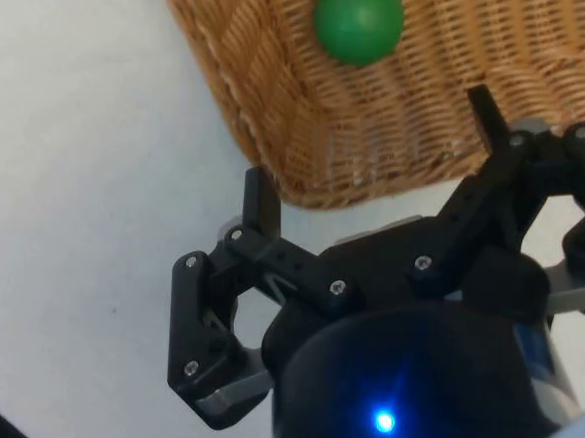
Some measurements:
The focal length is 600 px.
(1) Next, the distance between the basket at pixel (x=272, y=82) and the ball at pixel (x=359, y=19).
A) 5.7cm B) 2.8cm
Solution: A) 5.7cm
(2) please estimate depth for the basket at pixel (x=272, y=82)
A) 19.2cm B) 49.8cm C) 30.9cm D) 80.2cm
Solution: C) 30.9cm
(3) What is the distance between the camera and the spot at (x=396, y=89)?
A) 23.2cm B) 33.2cm
Solution: B) 33.2cm
